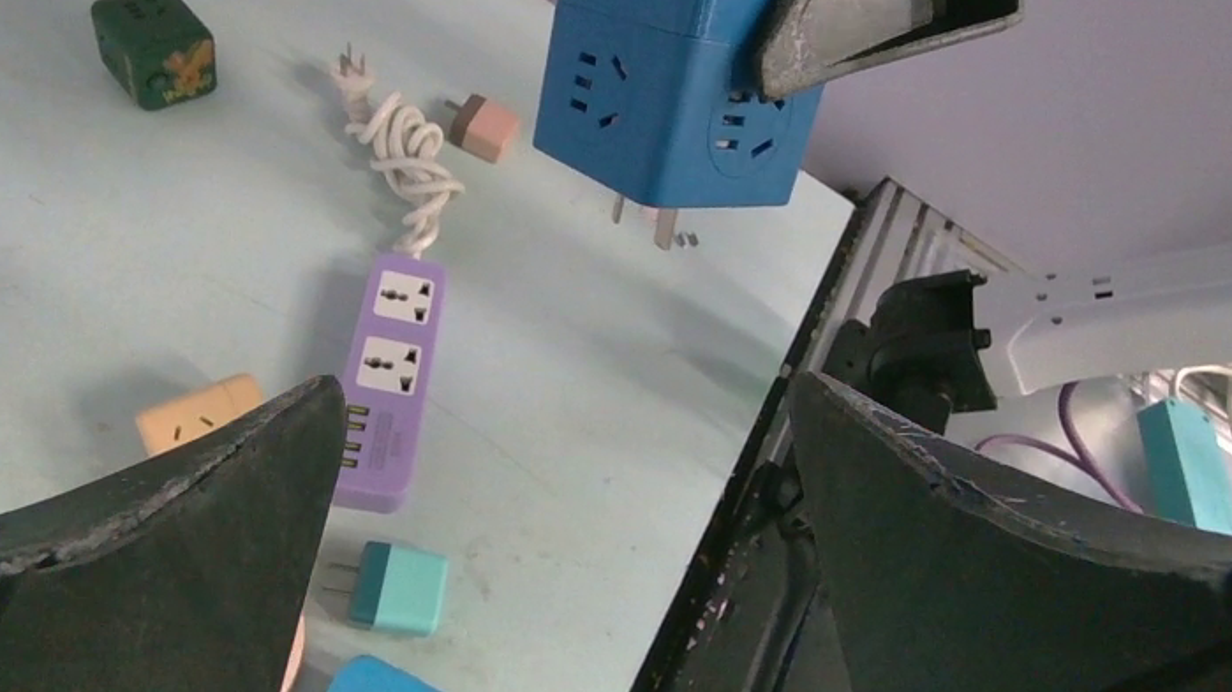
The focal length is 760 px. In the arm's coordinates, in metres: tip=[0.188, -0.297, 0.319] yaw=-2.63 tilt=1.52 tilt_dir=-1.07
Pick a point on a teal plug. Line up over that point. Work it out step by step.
Teal plug: pixel (400, 588)
Going straight down, the gripper lands at: (391, 665)
Gap right in the picture ≈ -0.001 m
Gap up in the picture ≈ 0.036 m
Picture right, in the arm's axes = (cos(yaw), sin(yaw)) = (cos(-2.63), sin(-2.63)) = (-0.872, -0.490)
Picture up, in the arm's axes = (-sin(yaw), cos(yaw)) = (0.490, -0.872)
Move = gap right × picture right + gap up × picture up = -0.001 × (-0.872, -0.490) + 0.036 × (0.490, -0.872) = (0.019, -0.031) m
New position = tip + move = (0.188, -0.297) + (0.019, -0.031) = (0.207, -0.328) m
Length of the move = √(0.019² + (-0.031)²) = 0.036 m
Lined up before the move (within 0.02 m)? 0.036 ≥ 0.02, so no
